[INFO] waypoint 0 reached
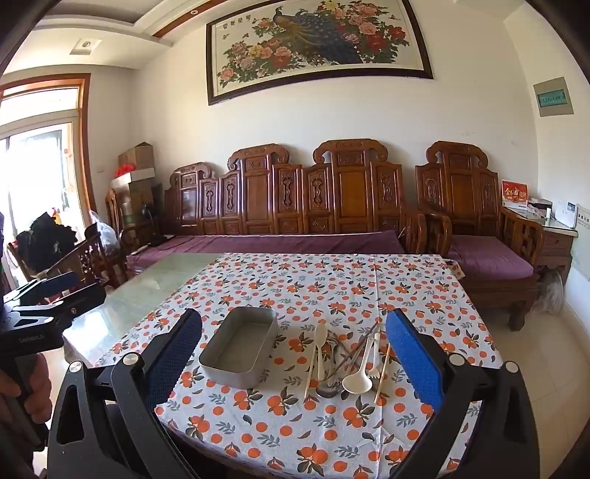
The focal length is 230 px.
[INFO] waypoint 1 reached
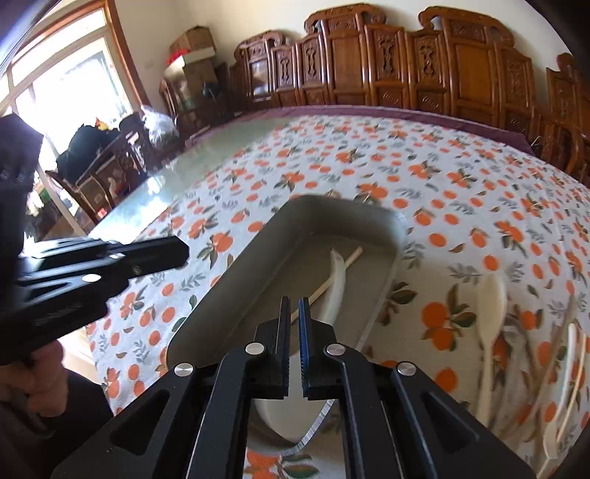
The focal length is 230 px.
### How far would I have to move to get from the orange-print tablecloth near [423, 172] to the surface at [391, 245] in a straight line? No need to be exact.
187 mm

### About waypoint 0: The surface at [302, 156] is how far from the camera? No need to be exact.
1577 mm

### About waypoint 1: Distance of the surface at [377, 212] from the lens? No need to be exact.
197 mm

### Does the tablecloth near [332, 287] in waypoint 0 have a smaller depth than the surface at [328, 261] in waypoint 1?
No

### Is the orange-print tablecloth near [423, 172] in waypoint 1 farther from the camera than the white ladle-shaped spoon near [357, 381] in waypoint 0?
No

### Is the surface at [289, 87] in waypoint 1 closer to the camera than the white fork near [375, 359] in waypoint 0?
No

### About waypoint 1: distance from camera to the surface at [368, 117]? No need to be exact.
534 mm

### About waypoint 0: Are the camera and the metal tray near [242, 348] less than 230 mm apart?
No

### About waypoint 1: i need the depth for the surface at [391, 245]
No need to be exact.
207 mm

